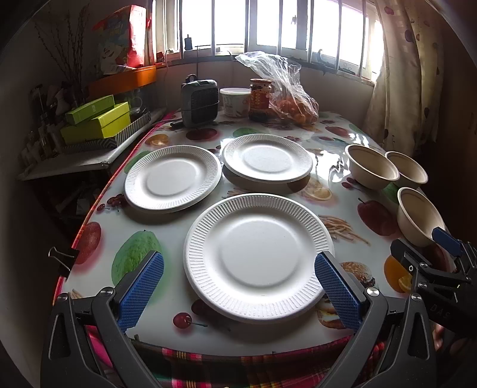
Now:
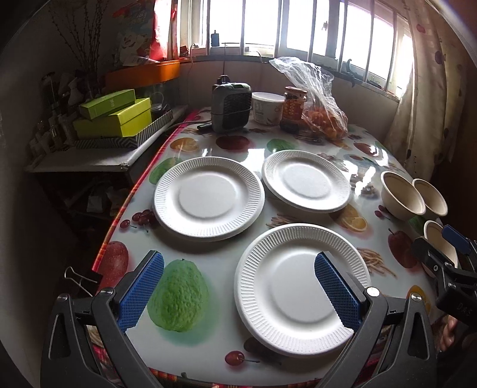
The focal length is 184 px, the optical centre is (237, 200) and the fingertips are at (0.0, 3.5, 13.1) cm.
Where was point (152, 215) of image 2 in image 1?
[123, 198]
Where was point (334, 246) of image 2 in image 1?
[290, 213]
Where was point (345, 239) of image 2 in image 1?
[302, 205]
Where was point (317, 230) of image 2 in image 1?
[271, 198]
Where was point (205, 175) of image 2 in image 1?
[171, 162]
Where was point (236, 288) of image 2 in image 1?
[185, 250]
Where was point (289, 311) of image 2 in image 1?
[241, 275]
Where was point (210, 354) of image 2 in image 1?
[159, 315]
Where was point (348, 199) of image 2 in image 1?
[308, 171]
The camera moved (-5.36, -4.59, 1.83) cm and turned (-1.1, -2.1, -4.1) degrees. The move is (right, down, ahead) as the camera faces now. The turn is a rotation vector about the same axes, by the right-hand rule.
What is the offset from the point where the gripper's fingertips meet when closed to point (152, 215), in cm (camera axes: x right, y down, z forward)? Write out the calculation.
In image 1: (123, 198)
Lens distortion: too large to triangulate
Depth by eye ≈ 26.2 cm
Right of the camera ≈ -13.0 cm
Down from the camera ≈ 2.3 cm
Offset = (right, down, depth) − fingertips = (-13.0, 2.3, 26.2) − (0.0, 3.5, 13.1) = (-13.0, -1.2, 13.1) cm
Is that point where the fingertips would close? no
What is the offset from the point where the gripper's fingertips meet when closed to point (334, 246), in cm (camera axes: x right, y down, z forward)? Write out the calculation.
In image 1: (290, 213)
Lens distortion: too large to triangulate
Depth by eye ≈ 22.1 cm
Right of the camera ≈ 13.3 cm
Down from the camera ≈ 6.3 cm
Offset = (right, down, depth) − fingertips = (13.3, 6.3, 22.1) − (0.0, 3.5, 13.1) = (13.3, 2.8, 9.0) cm
Is that point where the fingertips would close? no
